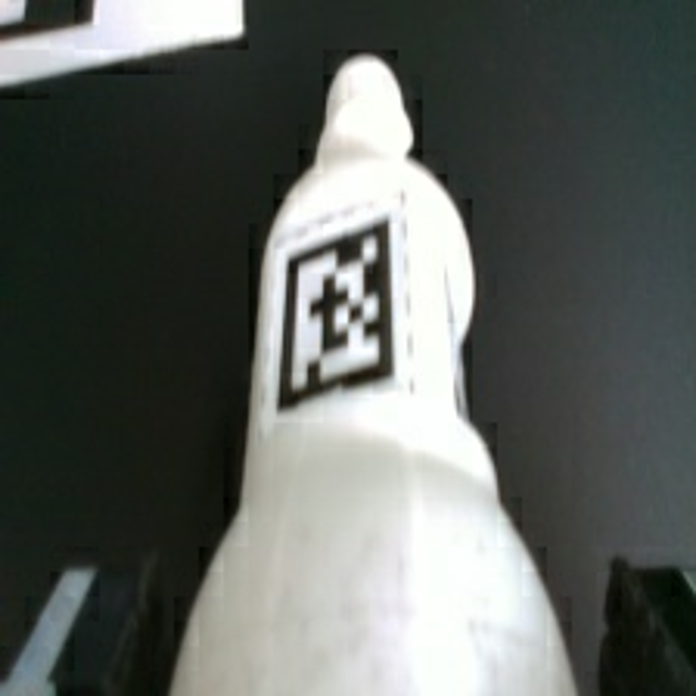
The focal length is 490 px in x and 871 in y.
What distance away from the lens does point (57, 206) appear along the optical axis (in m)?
0.144

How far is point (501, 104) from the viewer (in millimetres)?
151

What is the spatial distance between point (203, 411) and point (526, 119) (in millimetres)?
105

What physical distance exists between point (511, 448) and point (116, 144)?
0.124m

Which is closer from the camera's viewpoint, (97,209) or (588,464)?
(588,464)

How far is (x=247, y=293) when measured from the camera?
13.4cm

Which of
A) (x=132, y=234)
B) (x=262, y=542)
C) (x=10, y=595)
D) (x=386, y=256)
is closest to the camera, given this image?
(x=262, y=542)

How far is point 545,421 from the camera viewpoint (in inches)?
4.81

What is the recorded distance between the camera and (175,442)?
0.402 ft

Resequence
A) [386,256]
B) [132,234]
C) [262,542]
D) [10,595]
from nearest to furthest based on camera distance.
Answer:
[262,542]
[386,256]
[10,595]
[132,234]

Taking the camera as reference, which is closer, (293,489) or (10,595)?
(293,489)

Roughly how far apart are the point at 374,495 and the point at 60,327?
10.8 centimetres

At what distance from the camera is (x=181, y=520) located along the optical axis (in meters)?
0.117

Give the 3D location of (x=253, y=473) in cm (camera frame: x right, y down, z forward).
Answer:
(-1.5, 1.1, 7.5)

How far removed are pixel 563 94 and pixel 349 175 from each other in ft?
0.298

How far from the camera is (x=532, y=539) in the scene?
0.114 m

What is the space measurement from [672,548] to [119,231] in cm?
15.0

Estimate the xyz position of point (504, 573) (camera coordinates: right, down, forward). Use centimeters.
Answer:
(1.9, 1.6, 6.0)

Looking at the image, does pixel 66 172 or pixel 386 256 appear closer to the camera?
pixel 386 256

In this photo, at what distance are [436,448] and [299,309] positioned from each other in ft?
0.096

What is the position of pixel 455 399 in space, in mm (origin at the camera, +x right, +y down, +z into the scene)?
(16, 5, 79)

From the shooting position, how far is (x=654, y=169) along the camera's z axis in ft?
0.469

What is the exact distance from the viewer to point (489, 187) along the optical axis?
0.142m
